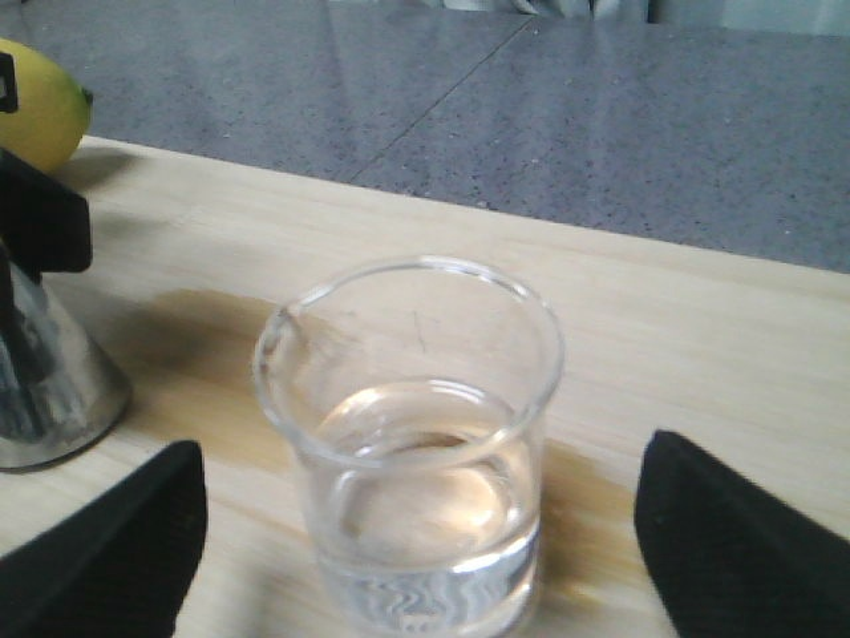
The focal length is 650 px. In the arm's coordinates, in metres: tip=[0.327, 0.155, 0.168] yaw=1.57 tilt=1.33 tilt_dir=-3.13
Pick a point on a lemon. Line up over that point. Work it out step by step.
Lemon: pixel (43, 132)
Going straight down, the gripper lands at: (433, 482)
Error right in the picture: about -0.152 m
Error up in the picture: about 0.182 m
Picture right, in the arm's axes = (cos(yaw), sin(yaw)) = (cos(1.57), sin(1.57)) = (0.001, 1.000)
Picture up, in the arm's axes = (-sin(yaw), cos(yaw)) = (-1.000, 0.001)
Move = error right * picture right + error up * picture up = -0.152 * (0.001, 1.000) + 0.182 * (-1.000, 0.001) = (-0.182, -0.152) m
New position = tip + move = (0.327, 0.155) + (-0.182, -0.152) = (0.145, 0.003) m
Length of the move = sqrt((-0.182)^2 + (-0.152)^2) = 0.237 m
Lined up to begin with (within 0.02 m)? 0.237 >= 0.02, so no
